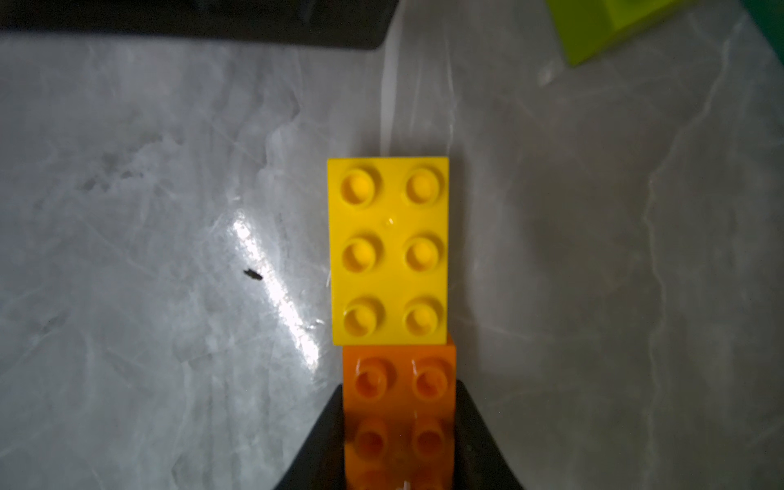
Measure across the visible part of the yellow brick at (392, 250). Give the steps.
True span ≈ 3.1 cm
Edge pixels: (330, 251), (447, 250)
Span in pixels = sqrt((447 - 330)^2 + (251 - 250)^2) = 117 px
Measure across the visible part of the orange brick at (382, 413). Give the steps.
True span ≈ 3.0 cm
Edge pixels: (344, 413), (454, 413)
Span in pixels = 454 - 344 = 110 px
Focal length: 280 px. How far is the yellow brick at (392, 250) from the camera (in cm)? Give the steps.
Depth = focal length * true span / span in pixels = 280 * 3.1 / 117 = 7.4 cm
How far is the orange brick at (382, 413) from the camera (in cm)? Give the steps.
Depth = focal length * true span / span in pixels = 280 * 3.0 / 110 = 7.6 cm
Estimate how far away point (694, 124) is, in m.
0.088
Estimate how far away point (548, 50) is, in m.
0.086
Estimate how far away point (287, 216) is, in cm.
9.2
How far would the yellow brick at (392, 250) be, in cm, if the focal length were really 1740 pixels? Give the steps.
Depth = focal length * true span / span in pixels = 1740 * 3.1 / 117 = 46.1 cm
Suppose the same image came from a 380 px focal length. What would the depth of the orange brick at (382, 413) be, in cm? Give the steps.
Depth = focal length * true span / span in pixels = 380 * 3.0 / 110 = 10.4 cm
